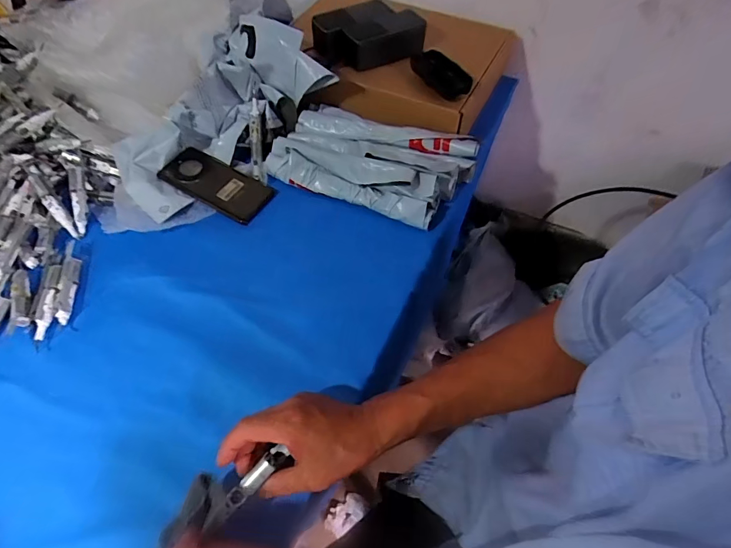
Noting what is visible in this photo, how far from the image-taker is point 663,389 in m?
0.230

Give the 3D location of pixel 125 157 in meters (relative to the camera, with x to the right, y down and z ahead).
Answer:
(-0.358, -0.174, 0.613)

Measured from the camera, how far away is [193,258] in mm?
550

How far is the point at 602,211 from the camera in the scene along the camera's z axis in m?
0.909

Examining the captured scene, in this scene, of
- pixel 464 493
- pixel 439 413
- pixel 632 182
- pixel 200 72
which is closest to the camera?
pixel 439 413

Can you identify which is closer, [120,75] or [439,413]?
[439,413]

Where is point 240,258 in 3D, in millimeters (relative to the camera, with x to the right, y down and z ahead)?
(-171, -21, 563)

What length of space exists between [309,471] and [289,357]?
14.1cm

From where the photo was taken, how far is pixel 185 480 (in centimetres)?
41.1

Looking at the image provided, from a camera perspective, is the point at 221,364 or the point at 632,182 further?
the point at 632,182

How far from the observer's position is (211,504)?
365 mm

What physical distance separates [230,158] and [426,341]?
66.7 centimetres

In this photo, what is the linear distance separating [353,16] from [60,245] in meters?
0.547

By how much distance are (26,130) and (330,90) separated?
44.3cm

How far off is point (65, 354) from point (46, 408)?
0.209 ft

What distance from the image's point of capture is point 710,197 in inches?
9.56

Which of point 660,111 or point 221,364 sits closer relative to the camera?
point 221,364

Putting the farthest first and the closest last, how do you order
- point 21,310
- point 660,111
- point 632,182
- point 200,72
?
point 632,182, point 660,111, point 200,72, point 21,310

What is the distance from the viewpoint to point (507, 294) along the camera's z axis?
994mm

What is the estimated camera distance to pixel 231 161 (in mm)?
644

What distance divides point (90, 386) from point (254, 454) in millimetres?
222

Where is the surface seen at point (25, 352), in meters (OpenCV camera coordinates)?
(-0.398, 0.092, 0.482)

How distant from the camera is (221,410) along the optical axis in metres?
0.448
